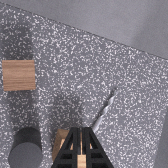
Please determine whether the cube at 18,75 is closer to the camera than pixel 74,35.
=> Yes.
Please verify whether the lens is less than 26 centimeters from the cylinder at 26,149.
=> Yes.
How far off is pixel 130,18 from whoever took this picture?
=> Approximately 121.0 centimeters.
closest to cam between pixel 43,103 and pixel 150,26?
=> Pixel 43,103.
Does pixel 8,19 fall at a range of less than 50 centimeters from the camera?
=> Yes.
